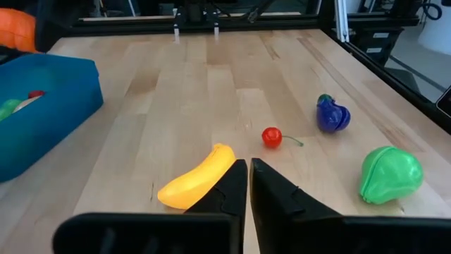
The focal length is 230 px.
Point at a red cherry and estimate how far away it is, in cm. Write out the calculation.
Pixel: (271, 135)
Opposite edges: (262, 137), (282, 137)
Size in the image = 282 - 262 = 20 px
True size ~ 2.4 cm
Distance from the camera = focal length * true size / size in the image = 230 * 2.4 / 20 = 27.6 cm
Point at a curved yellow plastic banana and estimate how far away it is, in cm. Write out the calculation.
Pixel: (184, 191)
Opposite edges: (167, 205), (232, 151)
Size in the image = sqrt((232 - 167)**2 + (205 - 151)**2) = 85 px
True size ~ 8.5 cm
Distance from the camera = focal length * true size / size in the image = 230 * 8.5 / 85 = 23.0 cm
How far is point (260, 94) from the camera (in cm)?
38.6
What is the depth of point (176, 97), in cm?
38.0
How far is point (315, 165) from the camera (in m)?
0.270
